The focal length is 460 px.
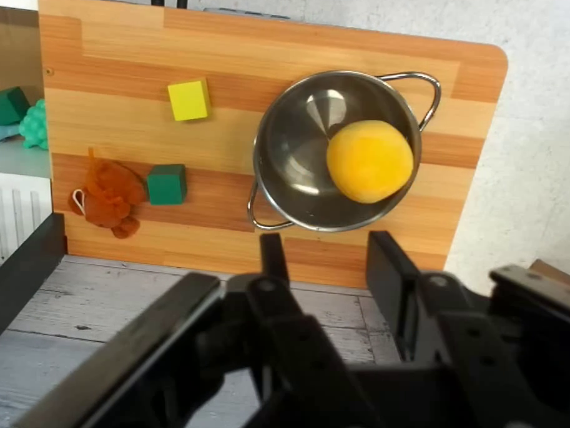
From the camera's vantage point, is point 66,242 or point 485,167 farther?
point 485,167

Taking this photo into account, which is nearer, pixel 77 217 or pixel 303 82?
pixel 303 82

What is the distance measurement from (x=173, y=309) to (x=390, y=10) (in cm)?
92.6

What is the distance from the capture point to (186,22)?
37.6 cm

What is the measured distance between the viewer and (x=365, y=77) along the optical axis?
337mm

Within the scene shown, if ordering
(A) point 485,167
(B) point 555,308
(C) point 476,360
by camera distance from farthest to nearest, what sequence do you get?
(A) point 485,167
(B) point 555,308
(C) point 476,360

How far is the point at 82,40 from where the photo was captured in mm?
381

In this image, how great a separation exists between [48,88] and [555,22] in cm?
95.3

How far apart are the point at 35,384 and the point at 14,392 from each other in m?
0.01

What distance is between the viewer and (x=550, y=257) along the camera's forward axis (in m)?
1.18

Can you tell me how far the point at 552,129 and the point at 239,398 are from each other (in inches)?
38.50

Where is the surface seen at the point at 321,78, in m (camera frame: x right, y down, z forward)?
(0.027, -0.101, 0.343)

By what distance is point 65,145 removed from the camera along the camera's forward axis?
0.42 meters

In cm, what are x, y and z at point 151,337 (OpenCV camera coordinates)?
(-2.9, 2.7, 9.7)

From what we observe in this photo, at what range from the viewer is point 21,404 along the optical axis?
301mm

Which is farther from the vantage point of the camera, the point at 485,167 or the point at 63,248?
the point at 485,167

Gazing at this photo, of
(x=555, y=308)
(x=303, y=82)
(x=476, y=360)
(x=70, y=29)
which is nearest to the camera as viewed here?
(x=476, y=360)

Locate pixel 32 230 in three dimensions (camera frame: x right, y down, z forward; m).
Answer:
(-0.260, 0.017, 0.457)

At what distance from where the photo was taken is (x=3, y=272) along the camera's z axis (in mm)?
358

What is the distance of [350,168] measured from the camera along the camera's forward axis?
1.114 feet

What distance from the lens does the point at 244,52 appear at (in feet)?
1.27

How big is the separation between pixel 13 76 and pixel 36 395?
35.2 centimetres

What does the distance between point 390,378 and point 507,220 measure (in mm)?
1158
